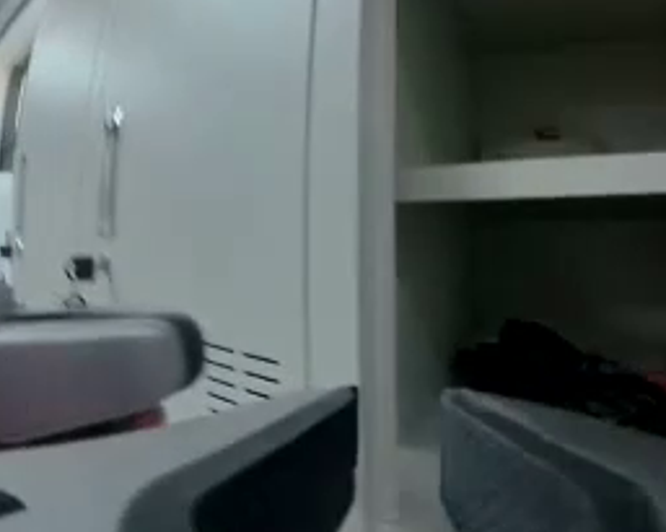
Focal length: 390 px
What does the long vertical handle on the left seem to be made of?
Shiny metal, it seems.
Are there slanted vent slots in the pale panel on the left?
Yes, there are.
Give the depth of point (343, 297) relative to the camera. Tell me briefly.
Roughly 19.2 centimeters.
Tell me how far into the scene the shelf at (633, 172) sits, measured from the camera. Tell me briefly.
15.7 centimeters or so.
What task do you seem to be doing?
I seem to be reaching toward an open cabinet compartment, perhaps to pick up or put down something dark.
